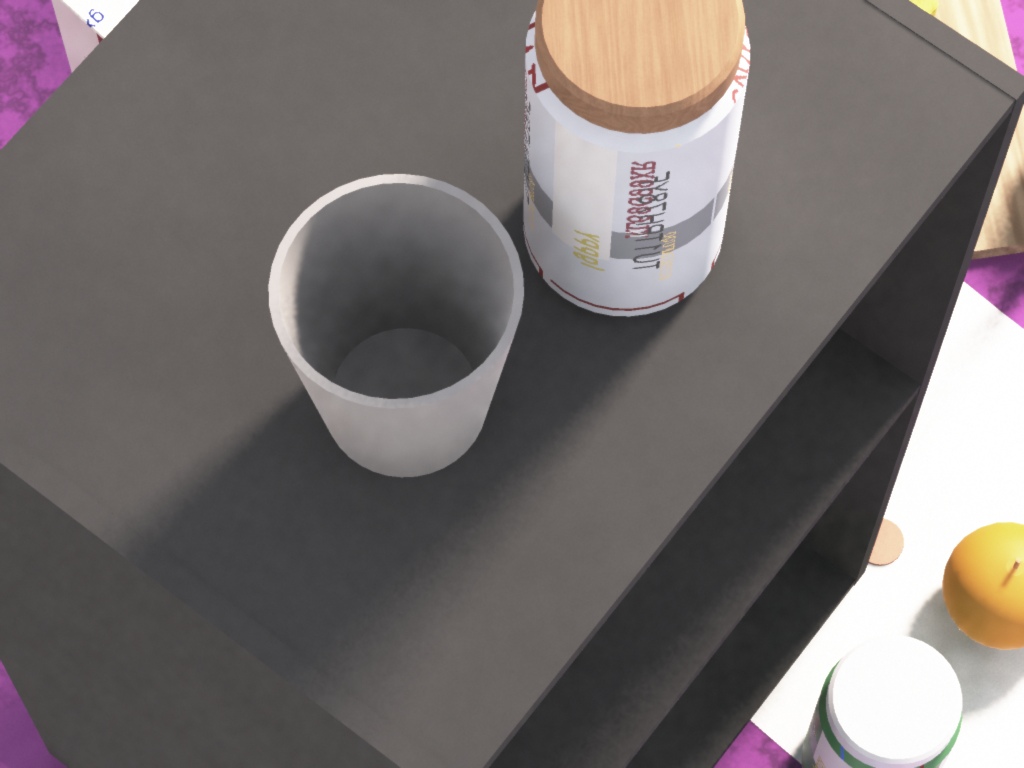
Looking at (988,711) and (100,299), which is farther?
(988,711)

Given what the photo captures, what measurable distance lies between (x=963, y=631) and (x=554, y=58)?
0.69 meters

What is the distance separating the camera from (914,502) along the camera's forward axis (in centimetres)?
156.6

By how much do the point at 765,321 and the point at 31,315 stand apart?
24.1 centimetres

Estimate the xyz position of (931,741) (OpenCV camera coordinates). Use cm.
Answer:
(18.8, 16.0, 140.1)

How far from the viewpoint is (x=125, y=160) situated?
104.8cm

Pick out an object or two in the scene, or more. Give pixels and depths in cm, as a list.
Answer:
- jar (885, 708): 140.6 cm

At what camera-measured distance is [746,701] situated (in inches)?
59.78

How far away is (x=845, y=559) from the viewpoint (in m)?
1.53

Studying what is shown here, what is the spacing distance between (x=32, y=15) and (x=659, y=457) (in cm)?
75.8

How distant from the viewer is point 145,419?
1.01 metres

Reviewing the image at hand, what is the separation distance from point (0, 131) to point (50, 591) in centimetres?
55.2

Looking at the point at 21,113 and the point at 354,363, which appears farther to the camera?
the point at 21,113

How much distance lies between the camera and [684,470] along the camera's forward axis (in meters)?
1.01

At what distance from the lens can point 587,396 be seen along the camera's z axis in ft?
3.34

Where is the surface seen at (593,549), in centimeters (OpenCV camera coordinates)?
(2.6, 5.3, 99.8)

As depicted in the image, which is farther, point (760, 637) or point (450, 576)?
point (760, 637)

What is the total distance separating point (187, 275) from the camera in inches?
40.66
